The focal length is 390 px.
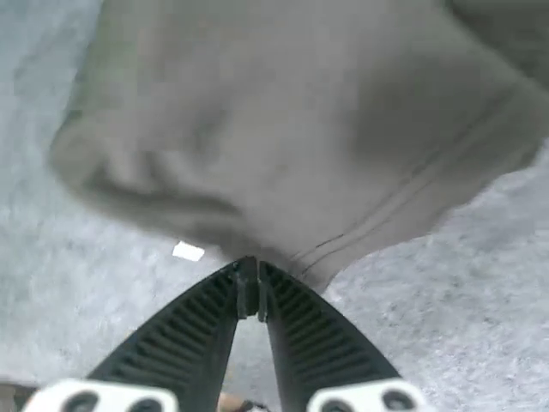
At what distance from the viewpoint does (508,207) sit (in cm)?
19.8

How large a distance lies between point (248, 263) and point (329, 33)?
0.101 meters

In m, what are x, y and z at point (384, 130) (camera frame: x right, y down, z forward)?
(0.047, -0.035, 0.178)

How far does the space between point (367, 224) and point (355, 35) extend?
0.091 m

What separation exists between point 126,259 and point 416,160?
0.165 meters

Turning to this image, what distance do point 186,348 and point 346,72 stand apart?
0.424 ft

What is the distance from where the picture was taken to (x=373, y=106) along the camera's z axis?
6.82 inches

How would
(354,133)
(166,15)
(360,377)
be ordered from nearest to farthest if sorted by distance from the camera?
(360,377) < (166,15) < (354,133)

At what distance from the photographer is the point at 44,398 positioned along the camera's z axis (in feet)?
0.218

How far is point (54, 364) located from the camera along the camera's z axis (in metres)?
0.262

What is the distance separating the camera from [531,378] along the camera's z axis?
0.257m

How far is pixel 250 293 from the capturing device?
0.121m

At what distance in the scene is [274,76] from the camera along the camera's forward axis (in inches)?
6.64

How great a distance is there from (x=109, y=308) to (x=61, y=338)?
4.6 cm

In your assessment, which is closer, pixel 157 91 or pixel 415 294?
pixel 157 91

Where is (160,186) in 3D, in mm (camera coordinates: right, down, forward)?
(-50, -8, 160)

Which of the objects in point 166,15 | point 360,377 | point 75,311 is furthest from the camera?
point 75,311

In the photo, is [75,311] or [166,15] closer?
[166,15]

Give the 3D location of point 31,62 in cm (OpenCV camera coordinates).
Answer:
(-11.2, -6.4, 17.3)

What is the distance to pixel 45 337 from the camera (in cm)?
25.1

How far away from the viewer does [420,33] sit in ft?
0.525

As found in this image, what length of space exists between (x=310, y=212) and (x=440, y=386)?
0.162 m

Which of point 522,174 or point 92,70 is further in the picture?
point 522,174
